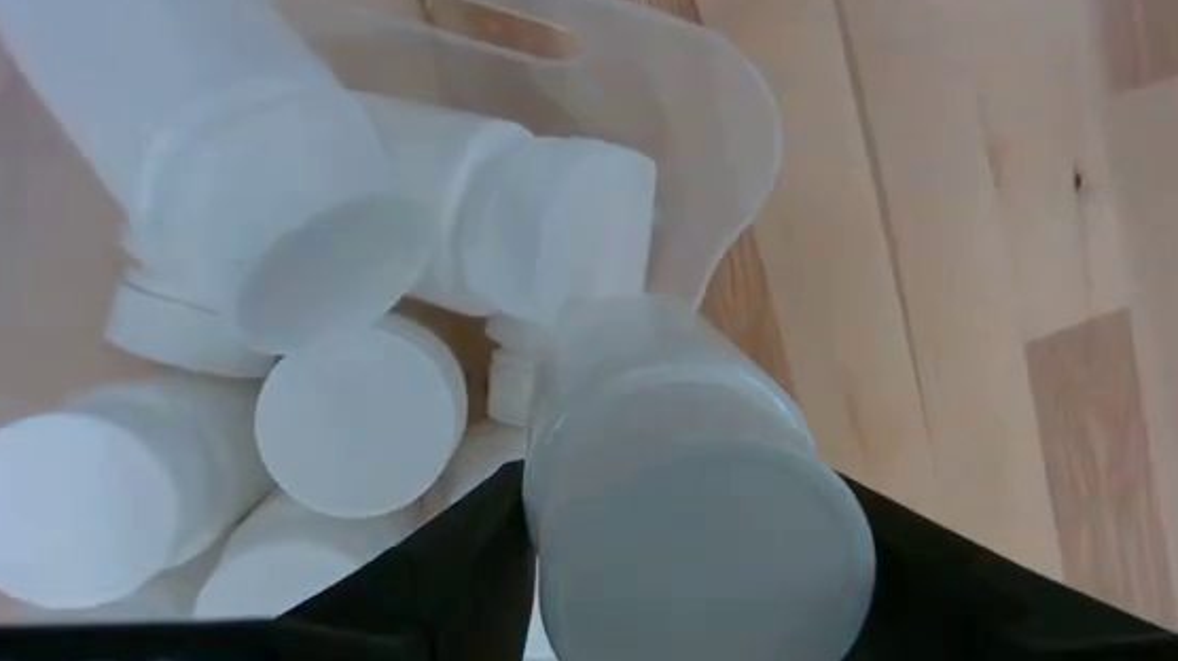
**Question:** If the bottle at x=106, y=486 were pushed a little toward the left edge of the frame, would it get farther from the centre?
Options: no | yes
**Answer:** yes

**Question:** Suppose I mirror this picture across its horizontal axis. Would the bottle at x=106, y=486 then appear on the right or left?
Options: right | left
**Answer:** left

